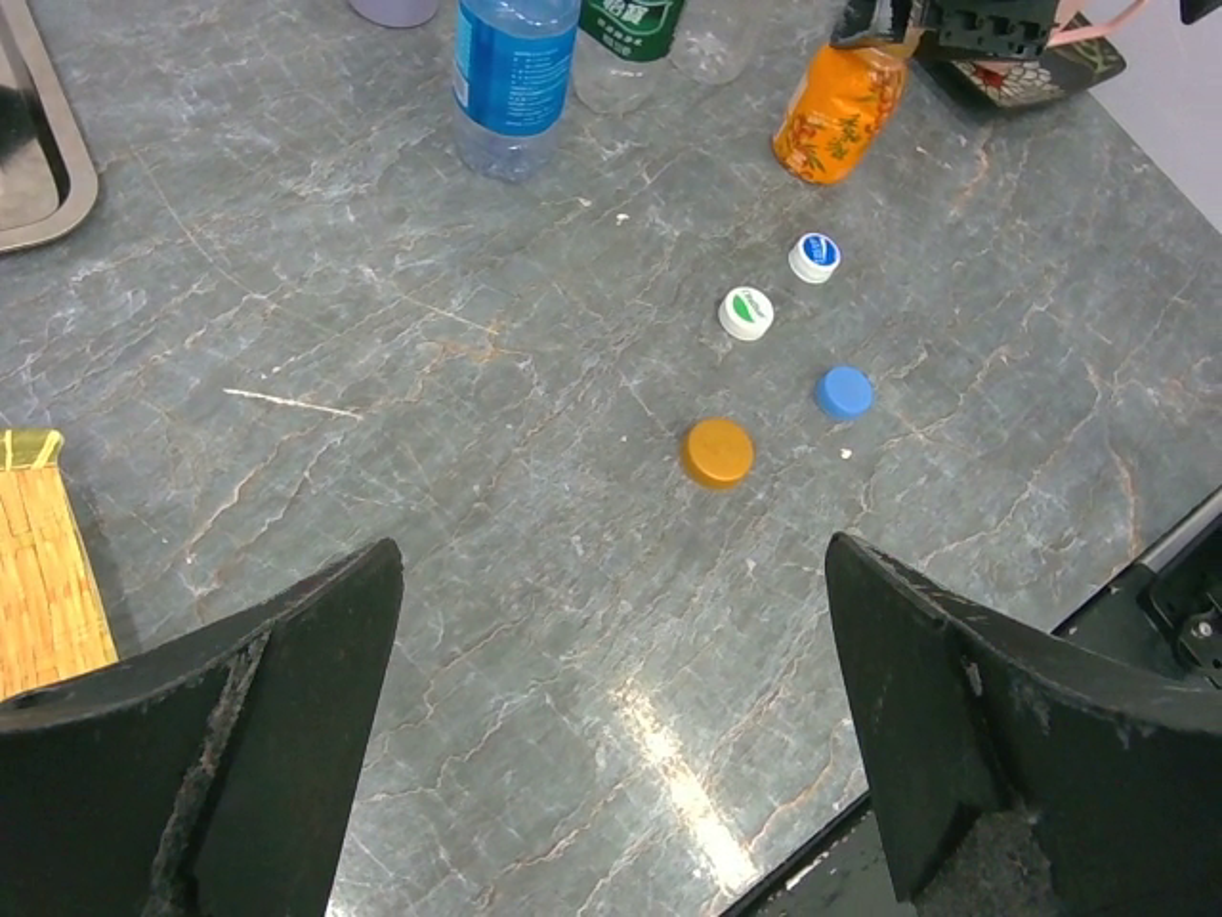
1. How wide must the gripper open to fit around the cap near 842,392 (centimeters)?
I'd say 3.2 cm.
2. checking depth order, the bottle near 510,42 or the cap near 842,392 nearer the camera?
That's the bottle.
